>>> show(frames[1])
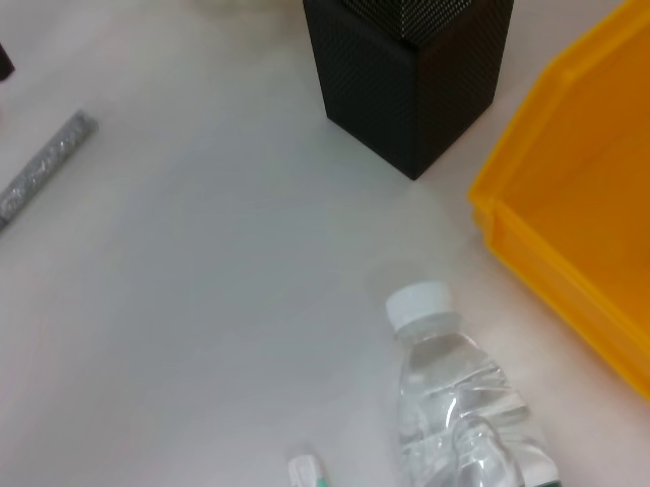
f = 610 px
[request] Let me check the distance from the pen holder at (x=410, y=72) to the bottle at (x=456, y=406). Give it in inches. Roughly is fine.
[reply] 6
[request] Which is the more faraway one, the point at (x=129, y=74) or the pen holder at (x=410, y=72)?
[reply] point at (x=129, y=74)
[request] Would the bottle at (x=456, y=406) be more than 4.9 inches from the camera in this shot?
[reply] Yes.
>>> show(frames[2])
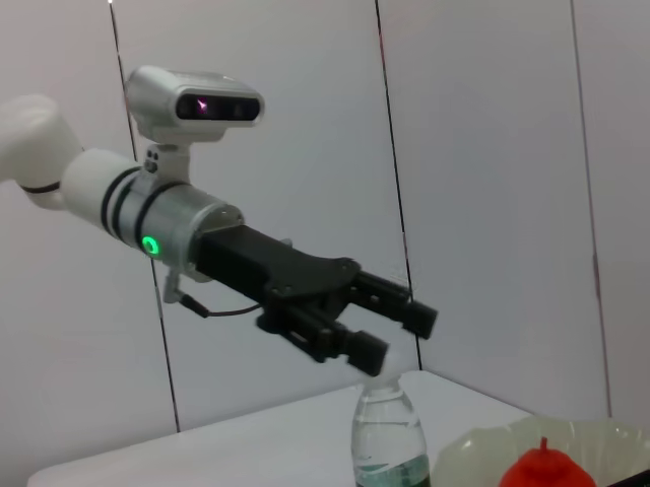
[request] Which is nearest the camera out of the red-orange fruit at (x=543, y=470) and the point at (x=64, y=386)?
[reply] red-orange fruit at (x=543, y=470)
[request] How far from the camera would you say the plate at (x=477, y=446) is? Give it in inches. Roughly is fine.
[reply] 24
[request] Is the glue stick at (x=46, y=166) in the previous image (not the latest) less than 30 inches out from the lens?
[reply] Yes.
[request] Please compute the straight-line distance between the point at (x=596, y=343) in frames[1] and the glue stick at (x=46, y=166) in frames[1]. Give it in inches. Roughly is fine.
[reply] 12
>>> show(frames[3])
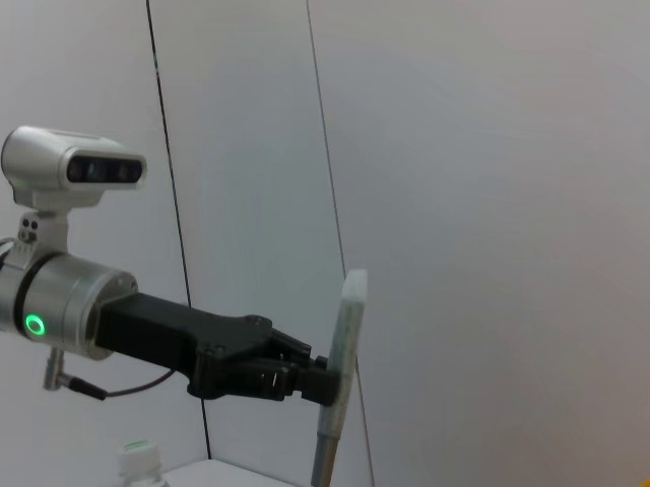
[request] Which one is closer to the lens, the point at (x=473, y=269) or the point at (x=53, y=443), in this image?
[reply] point at (x=473, y=269)
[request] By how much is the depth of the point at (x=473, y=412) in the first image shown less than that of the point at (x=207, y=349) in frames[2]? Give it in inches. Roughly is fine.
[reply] 24
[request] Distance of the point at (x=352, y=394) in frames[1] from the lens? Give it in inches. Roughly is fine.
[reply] 12
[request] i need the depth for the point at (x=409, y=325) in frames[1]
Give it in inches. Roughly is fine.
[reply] 12
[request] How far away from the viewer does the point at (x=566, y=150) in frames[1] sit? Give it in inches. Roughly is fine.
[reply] 11
